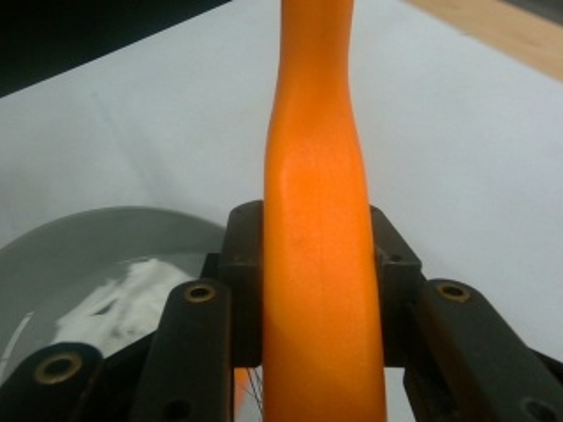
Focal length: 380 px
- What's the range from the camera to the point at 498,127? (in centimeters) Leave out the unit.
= 27.0
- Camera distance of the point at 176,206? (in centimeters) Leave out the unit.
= 25.2
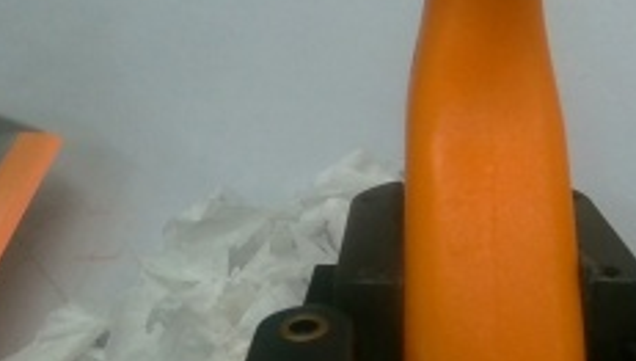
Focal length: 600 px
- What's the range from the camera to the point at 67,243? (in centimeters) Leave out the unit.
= 26.2
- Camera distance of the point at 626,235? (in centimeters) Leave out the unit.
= 19.6
